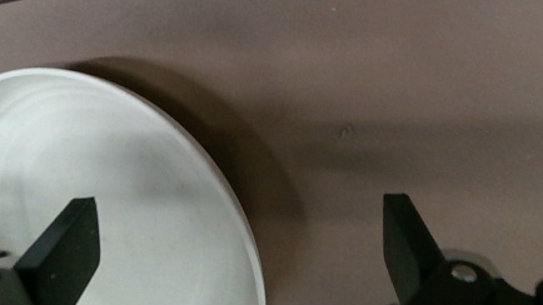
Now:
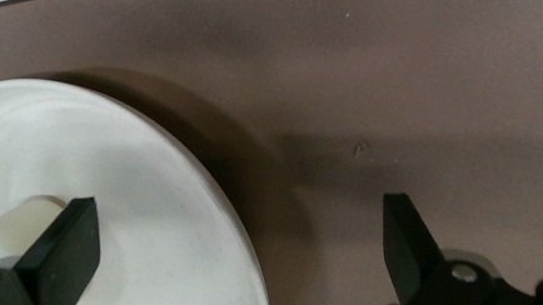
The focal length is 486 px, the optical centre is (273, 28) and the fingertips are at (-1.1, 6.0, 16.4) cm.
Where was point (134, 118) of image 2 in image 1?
[141, 106]
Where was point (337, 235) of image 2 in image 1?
[326, 212]
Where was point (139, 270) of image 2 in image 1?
[143, 244]
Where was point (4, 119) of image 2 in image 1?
[18, 106]
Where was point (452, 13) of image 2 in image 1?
[428, 7]
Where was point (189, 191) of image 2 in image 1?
[191, 174]
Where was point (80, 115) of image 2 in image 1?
[89, 103]
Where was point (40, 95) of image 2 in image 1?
[52, 83]
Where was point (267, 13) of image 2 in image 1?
[260, 7]
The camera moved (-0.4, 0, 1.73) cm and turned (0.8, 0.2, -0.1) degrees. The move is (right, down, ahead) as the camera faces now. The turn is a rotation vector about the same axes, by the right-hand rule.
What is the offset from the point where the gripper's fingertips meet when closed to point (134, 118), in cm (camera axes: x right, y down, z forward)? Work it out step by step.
Match in image 1: (141, 106)
Lens distortion: small
With the camera's turn undone = (141, 106) rotated by (-0.8, -0.2, 0.1) degrees = (139, 113)
Shift in x = 139 - 134 = 5 px, too small to triangulate
Depth by eye ≈ 19.1 cm
Right of the camera = (x - centre x) * depth / focal length = (134 - 273) * 19.1 / 486 = -5.5 cm
Down from the camera = (y - centre y) * depth / focal length = (118 - 28) * 19.1 / 486 = 3.5 cm
Offset = (right, down, depth) - fingertips = (-5.5, 3.5, 19.1) - (-1.1, 6.0, 16.4) = (-4.4, -2.5, 2.7) cm
Between the fingers? no
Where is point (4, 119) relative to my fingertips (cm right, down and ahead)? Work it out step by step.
Match in image 1: (18, 106)
Lens distortion: small
With the camera's turn undone = (18, 106) rotated by (-0.8, -0.2, 0.1) degrees = (15, 113)
Shift in x = 15 - 4 = 11 px
Pixels from centre = 15 - 273 = -258 px
Depth = (focal length * move right - pixels from centre * move ahead) / shift = (486 * (-0.4) - (-258) * 1.73) / 11 = (-194.4 - (-446.34)) / 11 = 251.94 / 11 = 22.9 cm
Right of the camera = (x - centre x) * depth / focal length = (4 - 273) * 22.9 / 486 = -12.7 cm
Down from the camera = (y - centre y) * depth / focal length = (119 - 28) * 22.9 / 486 = 4.3 cm
Offset = (right, down, depth) - fingertips = (-12.7, 4.3, 22.9) - (-1.1, 6.0, 16.4) = (-11.6, -1.7, 6.5) cm
Between the fingers? no
